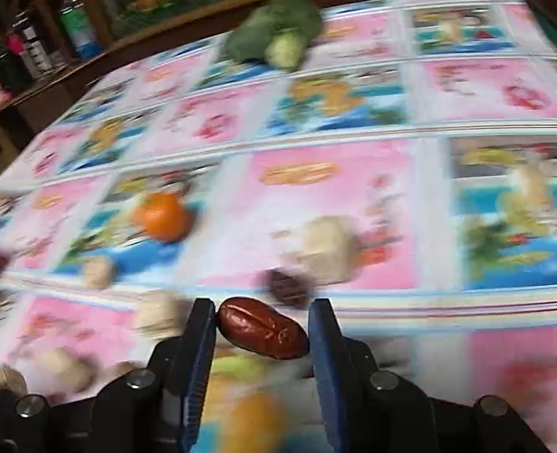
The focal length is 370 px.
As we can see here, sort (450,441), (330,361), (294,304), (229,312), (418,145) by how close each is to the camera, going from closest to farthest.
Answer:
(450,441), (330,361), (229,312), (294,304), (418,145)

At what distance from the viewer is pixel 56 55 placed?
1.423 meters

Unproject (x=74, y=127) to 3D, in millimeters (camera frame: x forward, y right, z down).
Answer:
(522, -329, -160)

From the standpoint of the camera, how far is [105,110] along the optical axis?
529 millimetres

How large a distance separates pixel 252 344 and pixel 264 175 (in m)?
0.165

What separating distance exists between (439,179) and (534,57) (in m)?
0.244

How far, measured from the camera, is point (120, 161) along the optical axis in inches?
14.43

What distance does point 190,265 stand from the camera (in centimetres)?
22.2

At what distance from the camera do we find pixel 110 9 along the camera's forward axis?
4.185 feet

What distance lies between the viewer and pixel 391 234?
0.643 feet

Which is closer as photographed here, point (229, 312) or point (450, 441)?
point (450, 441)

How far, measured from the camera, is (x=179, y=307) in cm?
18.6

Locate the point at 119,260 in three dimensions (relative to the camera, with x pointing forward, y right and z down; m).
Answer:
(0.246, -0.112, 0.025)

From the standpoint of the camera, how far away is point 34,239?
30.9cm

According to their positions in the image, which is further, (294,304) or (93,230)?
(93,230)

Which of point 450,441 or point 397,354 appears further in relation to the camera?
point 397,354

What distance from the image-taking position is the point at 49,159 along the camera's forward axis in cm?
46.0

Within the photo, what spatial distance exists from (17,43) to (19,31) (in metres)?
0.081

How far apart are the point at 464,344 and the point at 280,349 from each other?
0.269 feet

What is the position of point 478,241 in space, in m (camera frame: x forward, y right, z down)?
(0.174, 0.105, 0.008)

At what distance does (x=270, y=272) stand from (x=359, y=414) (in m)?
0.112

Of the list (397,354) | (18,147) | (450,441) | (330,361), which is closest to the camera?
(450,441)

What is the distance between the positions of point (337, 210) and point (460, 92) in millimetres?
171
